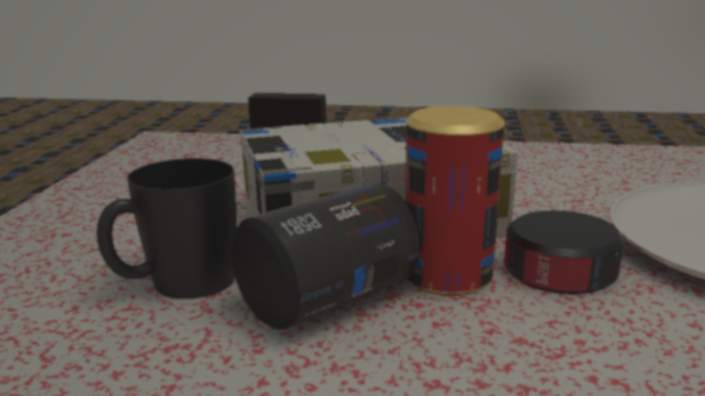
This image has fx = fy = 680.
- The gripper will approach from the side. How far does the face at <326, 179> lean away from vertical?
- 0 deg
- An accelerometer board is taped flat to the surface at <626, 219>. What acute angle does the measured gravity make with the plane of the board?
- 66 deg
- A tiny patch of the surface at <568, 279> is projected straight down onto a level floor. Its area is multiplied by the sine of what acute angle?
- 0 deg
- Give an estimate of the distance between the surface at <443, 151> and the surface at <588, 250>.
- 13 cm
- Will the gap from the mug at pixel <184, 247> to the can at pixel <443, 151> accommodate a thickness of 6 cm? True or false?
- true
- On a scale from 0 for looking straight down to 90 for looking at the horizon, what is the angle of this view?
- 70 deg
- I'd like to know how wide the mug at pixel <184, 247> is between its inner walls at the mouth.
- 7 cm
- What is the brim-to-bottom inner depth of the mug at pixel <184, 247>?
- 8 cm
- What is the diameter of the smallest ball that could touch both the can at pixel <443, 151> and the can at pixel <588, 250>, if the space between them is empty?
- 1 cm
